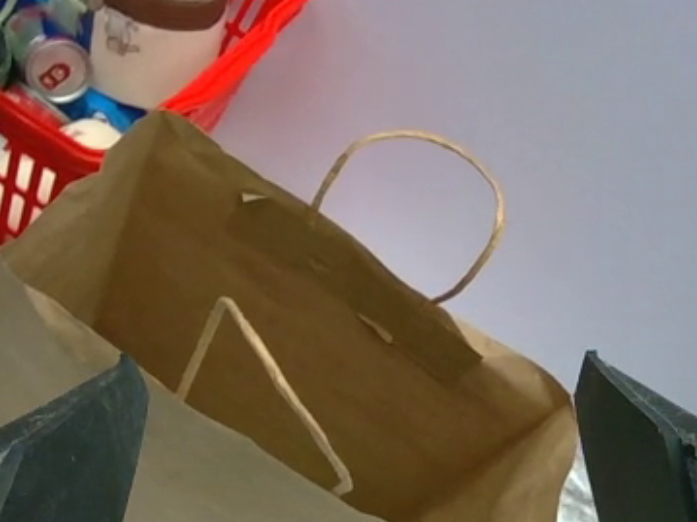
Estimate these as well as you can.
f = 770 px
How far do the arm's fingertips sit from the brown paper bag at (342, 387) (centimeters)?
32.4
